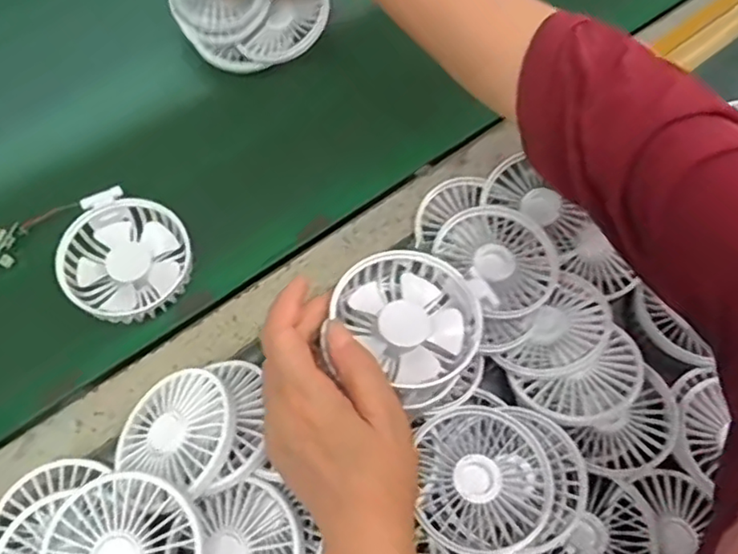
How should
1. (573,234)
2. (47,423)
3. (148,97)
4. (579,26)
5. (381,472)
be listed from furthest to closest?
(148,97) > (573,234) > (47,423) > (579,26) > (381,472)

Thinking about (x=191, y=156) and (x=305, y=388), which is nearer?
(x=305, y=388)

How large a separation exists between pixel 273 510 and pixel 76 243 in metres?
0.237

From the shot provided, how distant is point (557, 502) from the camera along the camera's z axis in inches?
14.95

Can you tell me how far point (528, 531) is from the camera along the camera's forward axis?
0.367m

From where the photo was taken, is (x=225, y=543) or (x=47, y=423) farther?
(x=47, y=423)

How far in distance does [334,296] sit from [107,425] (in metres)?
0.180

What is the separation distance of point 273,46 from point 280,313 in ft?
0.938

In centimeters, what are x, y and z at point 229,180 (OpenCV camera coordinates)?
(-17.3, -11.9, 75.9)

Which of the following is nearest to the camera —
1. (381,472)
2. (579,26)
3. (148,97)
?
(381,472)

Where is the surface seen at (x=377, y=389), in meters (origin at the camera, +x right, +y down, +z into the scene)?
(0.005, 0.060, 0.331)

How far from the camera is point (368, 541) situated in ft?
1.000

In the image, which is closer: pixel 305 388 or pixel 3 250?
pixel 305 388

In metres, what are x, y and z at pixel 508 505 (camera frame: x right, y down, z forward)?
(0.084, 0.138, 0.372)

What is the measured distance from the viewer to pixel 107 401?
418 millimetres

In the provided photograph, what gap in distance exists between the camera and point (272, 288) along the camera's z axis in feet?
1.486

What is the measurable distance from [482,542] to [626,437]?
12.8 centimetres

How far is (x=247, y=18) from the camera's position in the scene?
1.689 feet

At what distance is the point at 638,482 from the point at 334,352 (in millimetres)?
239

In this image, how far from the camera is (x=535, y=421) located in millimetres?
405

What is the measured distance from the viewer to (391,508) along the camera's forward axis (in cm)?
31.1

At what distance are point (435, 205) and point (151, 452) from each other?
10.56 inches

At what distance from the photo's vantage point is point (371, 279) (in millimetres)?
401
